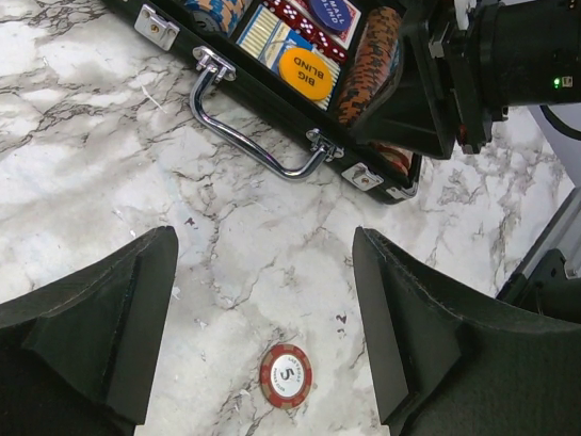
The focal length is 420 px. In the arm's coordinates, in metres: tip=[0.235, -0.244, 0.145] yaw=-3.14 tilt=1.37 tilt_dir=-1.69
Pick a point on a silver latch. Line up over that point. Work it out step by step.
Silver latch: pixel (162, 31)
Spot straight below the gripper: (156, 301)
Error right in the picture ≈ -0.031 m
Error up in the picture ≈ 0.172 m
Picture right, in the arm's axes = (cos(yaw), sin(yaw)) = (cos(-3.14), sin(-3.14)) = (-1.000, -0.002)
Picture up, in the arm's axes = (-sin(yaw), cos(yaw)) = (0.002, -1.000)
Move = error right · picture right + error up · picture up = -0.031 · (-1.000, -0.002) + 0.172 · (0.002, -1.000) = (0.031, -0.172) m
Target = tip + move = (0.235, -0.244) + (0.031, -0.172) = (0.266, -0.416) m
Length of the move = √(0.031² + (-0.172)²) = 0.175 m
Lined up to begin with (within 0.02 m)? 0.175 ≥ 0.02, so no
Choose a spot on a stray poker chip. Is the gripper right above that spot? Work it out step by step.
Stray poker chip: pixel (285, 367)
Spot straight below the gripper: (156, 301)
Error right in the picture ≈ 0.091 m
Error up in the picture ≈ -0.034 m
Picture right, in the arm's axes = (cos(yaw), sin(yaw)) = (cos(-3.14), sin(-3.14)) = (-1.000, -0.002)
Picture up, in the arm's axes = (-sin(yaw), cos(yaw)) = (0.002, -1.000)
Move = error right · picture right + error up · picture up = 0.091 · (-1.000, -0.002) + (-0.034) · (0.002, -1.000) = (-0.091, 0.034) m
Target = tip + move = (0.235, -0.244) + (-0.091, 0.034) = (0.144, -0.210) m
Length of the move = √((-0.091)² + 0.034²) = 0.097 m
Lined up (within 0.02 m)? 0.097 ≥ 0.02, so no
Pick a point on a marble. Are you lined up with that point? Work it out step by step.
Marble: pixel (62, 161)
Spot straight below the gripper: (156, 301)
Error right in the picture ≈ -0.069 m
Error up in the picture ≈ 0.075 m
Picture right, in the arm's axes = (cos(yaw), sin(yaw)) = (cos(-3.14), sin(-3.14)) = (-1.000, -0.002)
Picture up, in the arm's axes = (-sin(yaw), cos(yaw)) = (0.002, -1.000)
Move = error right · picture right + error up · picture up = -0.069 · (-1.000, -0.002) + 0.075 · (0.002, -1.000) = (0.069, -0.075) m
Target = tip + move = (0.235, -0.244) + (0.069, -0.075) = (0.304, -0.319) m
Length of the move = √(0.069² + (-0.075)²) = 0.102 m
Lined up (within 0.02 m)? 0.102 ≥ 0.02, so no
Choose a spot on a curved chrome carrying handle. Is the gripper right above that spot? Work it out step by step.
Curved chrome carrying handle: pixel (213, 68)
Spot straight below the gripper: (156, 301)
Error right in the picture ≈ 0.008 m
Error up in the picture ≈ 0.156 m
Picture right, in the arm's axes = (cos(yaw), sin(yaw)) = (cos(-3.14), sin(-3.14)) = (-1.000, -0.002)
Picture up, in the arm's axes = (-sin(yaw), cos(yaw)) = (0.002, -1.000)
Move = error right · picture right + error up · picture up = 0.008 · (-1.000, -0.002) + 0.156 · (0.002, -1.000) = (-0.008, -0.156) m
Target = tip + move = (0.235, -0.244) + (-0.008, -0.156) = (0.227, -0.400) m
Length of the move = √((-0.008)² + (-0.156)²) = 0.156 m
Lined up (within 0.02 m)? 0.156 ≥ 0.02, so no
